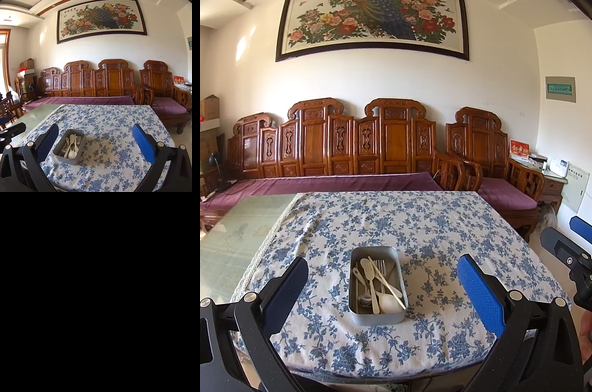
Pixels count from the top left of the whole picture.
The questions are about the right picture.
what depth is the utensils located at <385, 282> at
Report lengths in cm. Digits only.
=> 41.1
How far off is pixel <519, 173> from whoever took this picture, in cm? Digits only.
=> 143.1
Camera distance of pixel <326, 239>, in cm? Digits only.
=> 57.8
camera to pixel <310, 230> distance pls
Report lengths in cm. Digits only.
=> 61.1
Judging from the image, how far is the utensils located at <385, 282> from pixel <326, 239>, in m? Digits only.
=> 0.273
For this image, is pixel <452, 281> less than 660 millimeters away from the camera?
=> Yes
